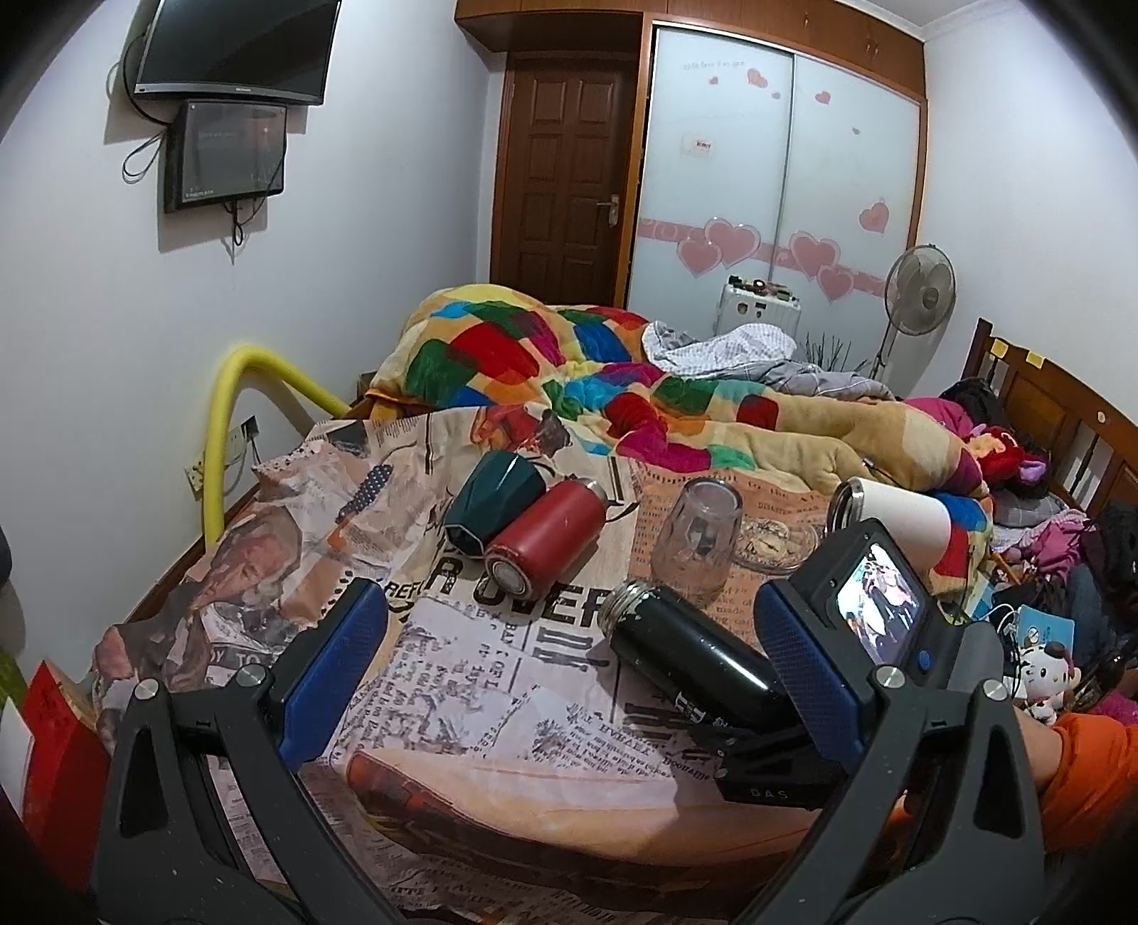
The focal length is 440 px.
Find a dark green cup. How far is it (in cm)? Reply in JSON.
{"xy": [495, 499], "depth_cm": 37.1}
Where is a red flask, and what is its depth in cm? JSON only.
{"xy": [545, 541], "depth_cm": 34.1}
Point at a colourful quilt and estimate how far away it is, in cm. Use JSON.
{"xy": [570, 356], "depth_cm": 99.7}
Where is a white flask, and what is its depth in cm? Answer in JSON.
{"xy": [897, 516], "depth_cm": 34.3}
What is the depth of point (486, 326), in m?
0.845
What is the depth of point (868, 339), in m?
1.904
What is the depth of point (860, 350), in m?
1.939
